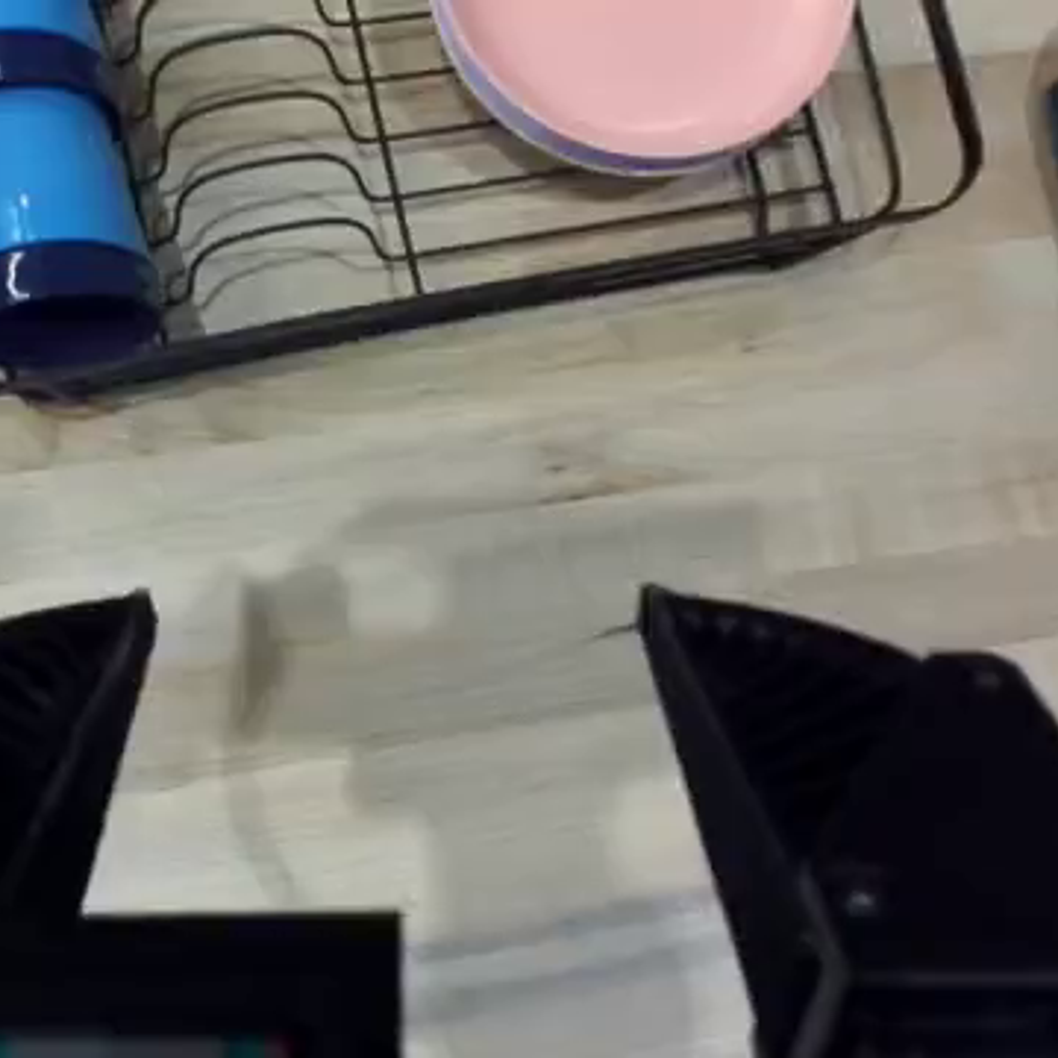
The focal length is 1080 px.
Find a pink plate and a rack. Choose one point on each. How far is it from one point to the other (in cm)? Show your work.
Pink plate: pixel (653, 77), depth ~ 44.4 cm
Rack: pixel (354, 216), depth ~ 47.3 cm
Gap in the image plane ~ 13.4 cm
Depth gap = 47.3 - 44.4 = 2.9 cm
Straight-line distance = sqrt(gap in the image plane**2 + depth gap**2) = sqrt(13.4**2 + 2.9**2) = 13.7 cm
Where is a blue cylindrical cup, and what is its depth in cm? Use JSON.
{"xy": [54, 298], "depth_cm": 37.0}
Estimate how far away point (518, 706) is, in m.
0.454
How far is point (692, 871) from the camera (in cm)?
45.1
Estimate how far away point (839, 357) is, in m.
0.481
